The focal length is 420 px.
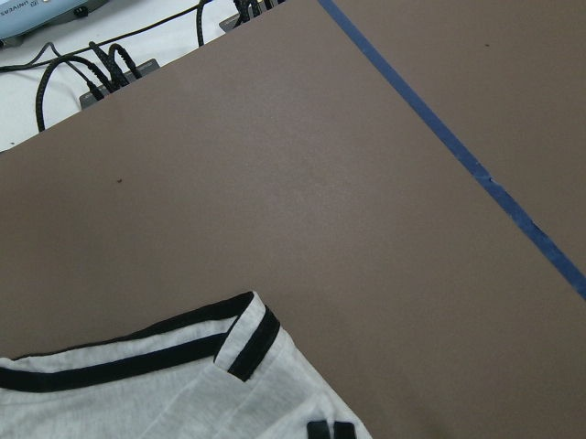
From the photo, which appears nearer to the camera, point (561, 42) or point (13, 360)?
point (13, 360)

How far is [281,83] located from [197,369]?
0.712 feet

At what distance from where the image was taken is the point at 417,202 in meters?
0.282

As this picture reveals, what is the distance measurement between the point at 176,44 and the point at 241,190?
29.2 centimetres

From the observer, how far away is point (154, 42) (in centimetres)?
50.4

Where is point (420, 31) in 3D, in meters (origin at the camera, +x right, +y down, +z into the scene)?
(0.101, -0.150, 0.339)

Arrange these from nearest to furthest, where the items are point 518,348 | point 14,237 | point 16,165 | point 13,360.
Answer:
point 518,348, point 13,360, point 14,237, point 16,165

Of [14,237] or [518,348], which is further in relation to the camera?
[14,237]

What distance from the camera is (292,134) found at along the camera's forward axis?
1.027 ft

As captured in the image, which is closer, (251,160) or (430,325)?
(430,325)

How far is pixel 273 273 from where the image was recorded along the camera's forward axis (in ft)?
0.889

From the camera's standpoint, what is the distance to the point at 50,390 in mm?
256

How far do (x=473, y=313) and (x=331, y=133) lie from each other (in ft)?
0.506

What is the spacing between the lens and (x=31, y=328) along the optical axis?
0.273m

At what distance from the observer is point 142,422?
24.3cm

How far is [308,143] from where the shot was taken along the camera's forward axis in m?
0.309

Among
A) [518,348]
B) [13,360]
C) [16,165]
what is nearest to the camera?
[518,348]

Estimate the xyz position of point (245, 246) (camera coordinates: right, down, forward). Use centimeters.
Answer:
(-3.2, 1.9, 28.1)

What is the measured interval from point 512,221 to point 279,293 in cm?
15.5

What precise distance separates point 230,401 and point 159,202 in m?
0.143

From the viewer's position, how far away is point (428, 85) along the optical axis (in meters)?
0.318

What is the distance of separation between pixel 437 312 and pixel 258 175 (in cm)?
14.9

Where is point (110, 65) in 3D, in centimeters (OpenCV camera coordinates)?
(-16.0, -13.3, 36.8)
